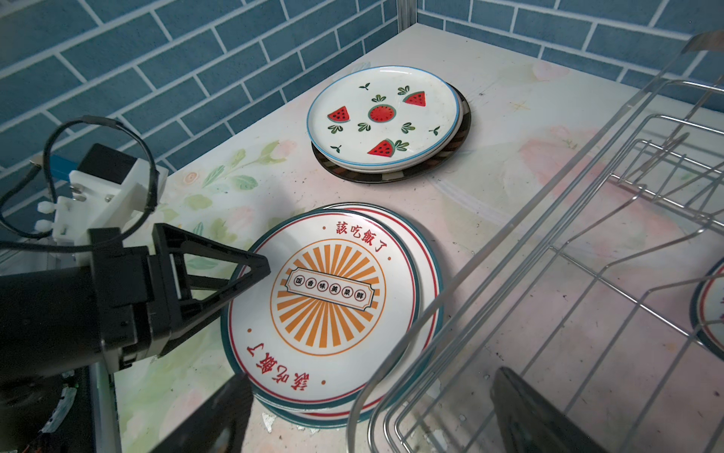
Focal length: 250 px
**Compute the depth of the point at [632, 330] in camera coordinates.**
21.1 cm

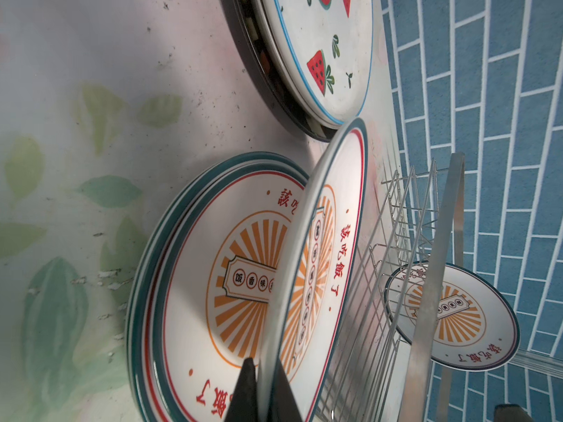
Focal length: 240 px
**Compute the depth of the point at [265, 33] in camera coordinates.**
16.2 cm

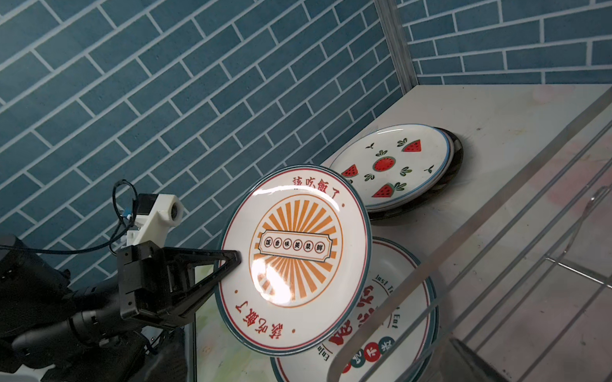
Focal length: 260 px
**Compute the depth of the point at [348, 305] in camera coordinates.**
20.6 cm

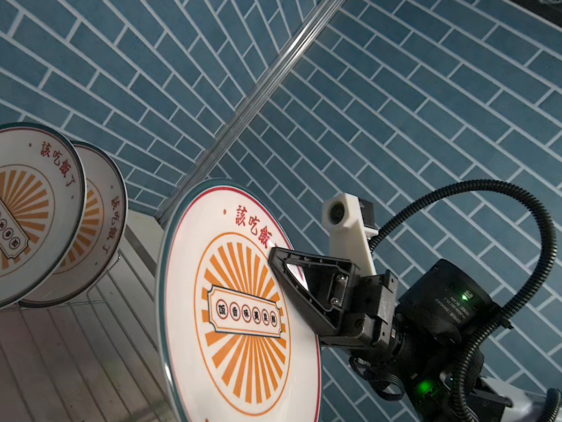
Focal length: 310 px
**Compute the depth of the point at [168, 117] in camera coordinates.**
71.2 cm

